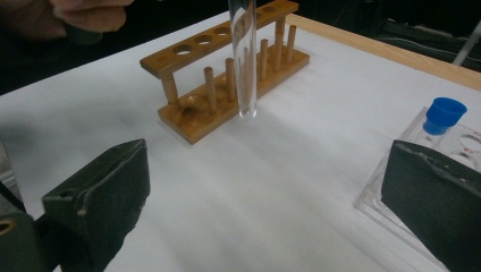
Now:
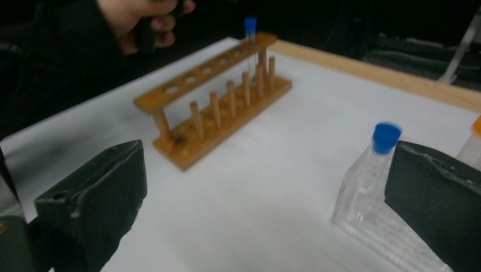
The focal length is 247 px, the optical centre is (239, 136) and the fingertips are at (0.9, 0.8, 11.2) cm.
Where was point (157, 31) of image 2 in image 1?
out of view
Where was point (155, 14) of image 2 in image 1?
out of view
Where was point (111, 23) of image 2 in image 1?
out of view
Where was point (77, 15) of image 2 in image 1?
out of view
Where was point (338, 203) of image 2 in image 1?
[365, 187]
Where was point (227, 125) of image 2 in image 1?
[241, 97]
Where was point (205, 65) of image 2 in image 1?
[221, 27]
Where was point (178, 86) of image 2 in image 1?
[191, 48]
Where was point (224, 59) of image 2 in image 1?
[241, 22]
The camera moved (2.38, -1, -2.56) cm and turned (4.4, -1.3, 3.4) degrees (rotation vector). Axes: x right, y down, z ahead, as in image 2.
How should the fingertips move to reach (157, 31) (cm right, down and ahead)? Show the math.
Match in image 1: out of view, so can't triangulate
Estimated depth ≈ 29.9 cm
Right of the camera ≈ -10.0 cm
Down from the camera ≈ -12.9 cm
From the fingertips = (right, down, depth) − fingertips = (-10.0, -12.9, 29.9) − (0.9, 0.8, 11.2) = (-10.9, -13.7, 18.7) cm
Between the fingers? no
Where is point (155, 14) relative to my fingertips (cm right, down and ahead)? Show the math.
Match in image 1: out of view, so can't triangulate
Estimated depth ≈ 27.7 cm
Right of the camera ≈ -9.4 cm
Down from the camera ≈ -13.9 cm
From the fingertips = (right, down, depth) − fingertips = (-9.4, -13.9, 27.7) − (0.9, 0.8, 11.2) = (-10.3, -14.7, 16.5) cm
Between the fingers? no
